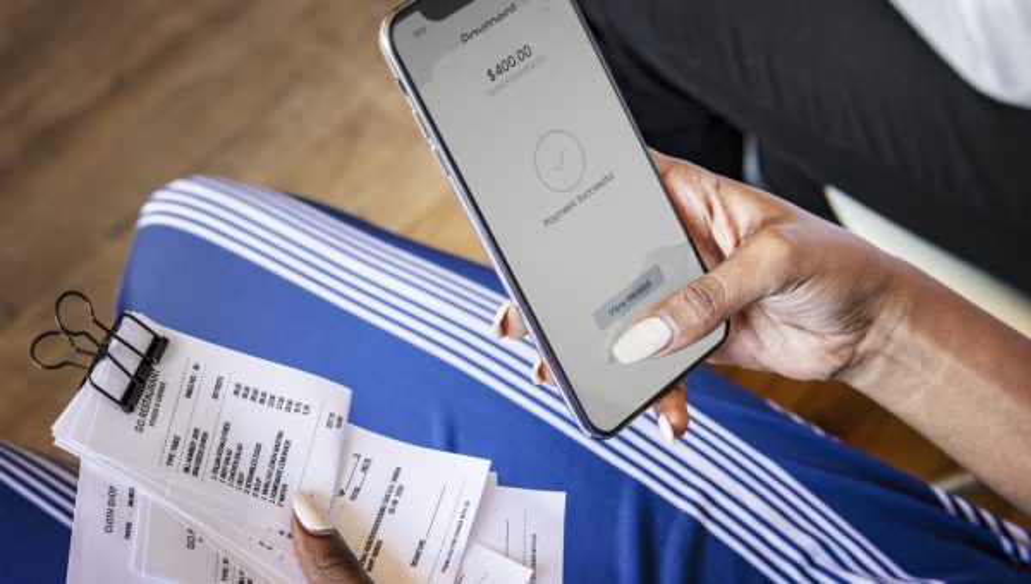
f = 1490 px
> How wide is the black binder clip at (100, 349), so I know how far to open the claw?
3.1 centimetres wide.
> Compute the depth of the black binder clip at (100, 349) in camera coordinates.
Its depth is about 55.2 centimetres.
